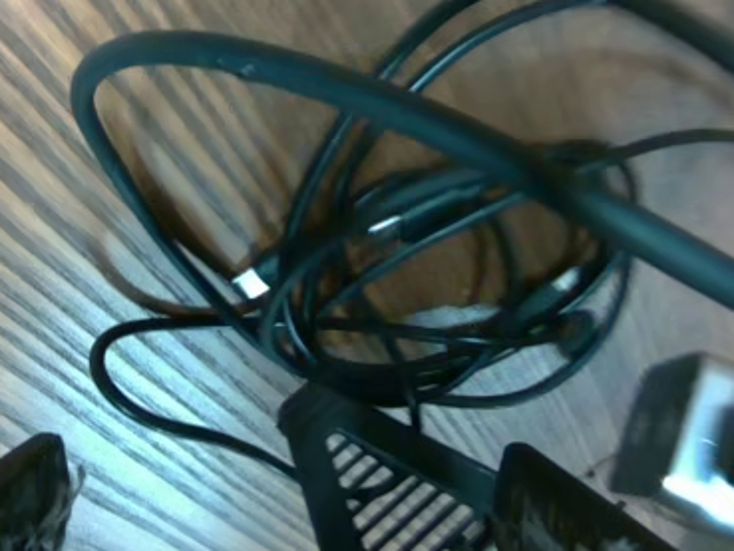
Operator: Compute the depth of point (213, 404) in camera coordinates. In cm, please.
Robot: It's 19.4 cm away.
Operator: Compute the depth of point (32, 138) in camera coordinates. In cm, please.
Robot: It's 12.6 cm away.
Operator: Compute the depth of point (452, 64) in camera coordinates. In cm, please.
Robot: It's 14.7 cm away.
Operator: Compute the depth of point (571, 271) in camera coordinates. In cm, please.
Robot: It's 20.6 cm away.
Operator: Compute the depth of point (355, 426) in camera coordinates. In cm, please.
Robot: It's 17.3 cm away.
Operator: Compute the depth of point (442, 313) in camera coordinates. In cm, please.
Robot: It's 20.0 cm away.
Operator: Tell me the distance between the camera and point (353, 331). In cm, please.
Robot: The camera is 19.0 cm from point (353, 331).
